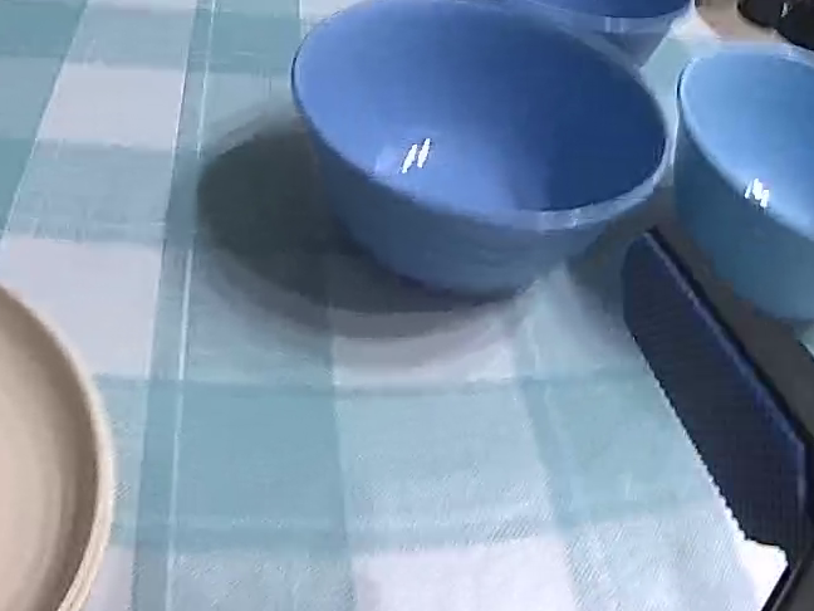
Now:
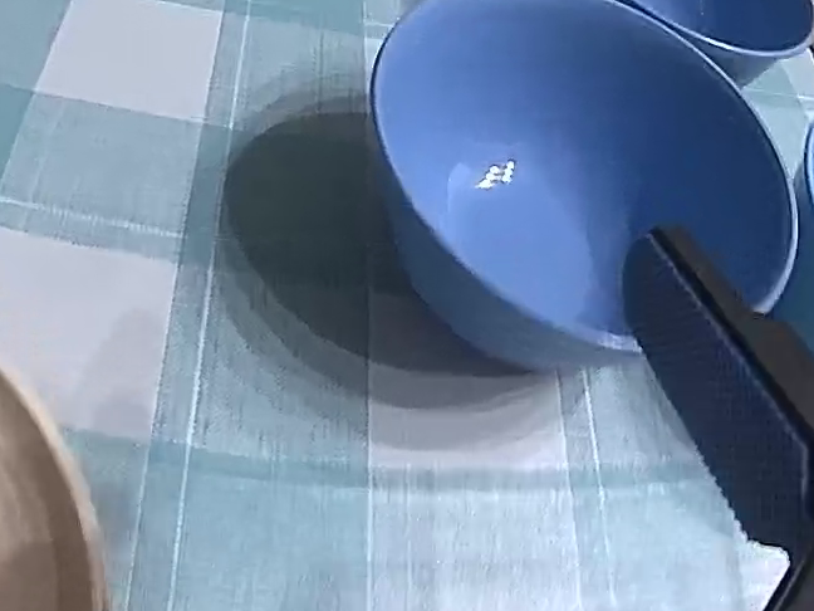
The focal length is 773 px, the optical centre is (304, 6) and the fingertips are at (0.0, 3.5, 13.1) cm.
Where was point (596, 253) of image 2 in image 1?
[518, 206]
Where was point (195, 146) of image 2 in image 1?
[170, 167]
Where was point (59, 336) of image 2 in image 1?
[68, 308]
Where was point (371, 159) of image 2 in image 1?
[314, 156]
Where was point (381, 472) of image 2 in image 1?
[346, 387]
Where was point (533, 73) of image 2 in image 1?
[435, 65]
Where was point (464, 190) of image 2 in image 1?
[392, 166]
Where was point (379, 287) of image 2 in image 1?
[332, 250]
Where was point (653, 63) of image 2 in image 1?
[537, 43]
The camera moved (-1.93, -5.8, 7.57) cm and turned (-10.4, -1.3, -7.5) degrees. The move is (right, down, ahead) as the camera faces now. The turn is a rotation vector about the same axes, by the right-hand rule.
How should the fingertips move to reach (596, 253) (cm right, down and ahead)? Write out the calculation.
Match in image 1: (518, 206)
Lens distortion: noticeable, but triangulation still works here
With the camera's turn undone = (518, 206) rotated by (10.4, 1.3, 7.5) degrees = (511, 89)
Shift in y = 89 − 253 = -164 px
Pixels from centre = 89 − 6 = 83 px
Depth = (focal length × move down − pixels from centre × move ahead) / shift = (773 × (-5.8) − 83 × 7.57) / (-164) = (-4483.4 − 628.31) / (-164) = -5111.71 / (-164) = 31.2 cm
Right of the camera ≈ 12.9 cm
Down from the camera ≈ 10.9 cm
Offset = (right, down, depth) − fingertips = (12.9, 10.9, 31.2) − (0.0, 3.5, 13.1) = (12.9, 7.4, 18.1) cm
Between the fingers? no
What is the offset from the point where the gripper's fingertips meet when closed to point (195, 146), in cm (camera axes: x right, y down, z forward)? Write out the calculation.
Match in image 1: (170, 167)
Lens distortion: small
With the camera's turn undone = (170, 167) rotated by (10.4, 1.3, 7.5) degrees = (180, 7)
Shift in y = 7 − 146 = -139 px
Pixels from centre = 7 − 6 = 1 px
Depth = (focal length × move down − pixels from centre × move ahead) / shift = (773 × (-5.8) − 1 × 7.57) / (-139) = (-4483.4 − 7.57) / (-139) = -4490.97 / (-139) = 32.3 cm
Right of the camera ≈ -4.7 cm
Down from the camera ≈ 5.9 cm
Offset = (right, down, depth) − fingertips = (-4.7, 5.9, 32.3) − (0.0, 3.5, 13.1) = (-4.7, 2.4, 19.2) cm
Between the fingers? no
